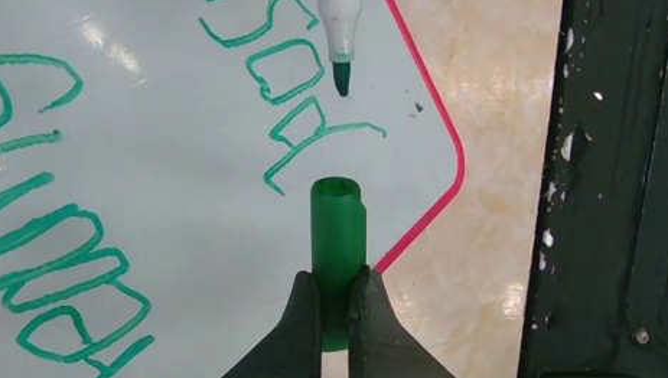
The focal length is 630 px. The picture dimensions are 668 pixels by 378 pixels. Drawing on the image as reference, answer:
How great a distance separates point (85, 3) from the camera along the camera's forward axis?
0.23 metres

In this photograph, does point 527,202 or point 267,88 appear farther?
point 527,202

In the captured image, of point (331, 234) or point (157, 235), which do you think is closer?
point (331, 234)

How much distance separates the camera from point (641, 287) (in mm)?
411

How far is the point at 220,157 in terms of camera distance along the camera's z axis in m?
0.26

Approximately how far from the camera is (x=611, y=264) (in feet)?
1.34

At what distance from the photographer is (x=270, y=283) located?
0.26 metres

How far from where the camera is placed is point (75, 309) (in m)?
0.21

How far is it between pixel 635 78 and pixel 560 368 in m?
0.20

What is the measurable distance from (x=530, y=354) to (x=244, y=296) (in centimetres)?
25.4

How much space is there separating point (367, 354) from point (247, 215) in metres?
0.17

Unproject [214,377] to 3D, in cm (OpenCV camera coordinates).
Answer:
(-4.6, 7.3, 24.0)

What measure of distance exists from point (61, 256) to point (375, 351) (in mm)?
154

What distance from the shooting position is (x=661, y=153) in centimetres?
39.0

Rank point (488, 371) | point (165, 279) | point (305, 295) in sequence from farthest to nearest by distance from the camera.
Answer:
point (488, 371) → point (165, 279) → point (305, 295)

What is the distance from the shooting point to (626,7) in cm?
37.3

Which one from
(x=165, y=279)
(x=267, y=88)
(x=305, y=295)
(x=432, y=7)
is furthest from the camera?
(x=432, y=7)

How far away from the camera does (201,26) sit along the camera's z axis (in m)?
0.26

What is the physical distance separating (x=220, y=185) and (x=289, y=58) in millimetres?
72

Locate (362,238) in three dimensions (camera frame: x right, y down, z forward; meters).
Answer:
(0.006, 0.011, 0.138)

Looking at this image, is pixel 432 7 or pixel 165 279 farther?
pixel 432 7

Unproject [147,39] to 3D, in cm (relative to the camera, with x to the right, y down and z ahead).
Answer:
(-7.2, -5.8, 24.4)

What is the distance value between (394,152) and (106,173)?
5.96 inches
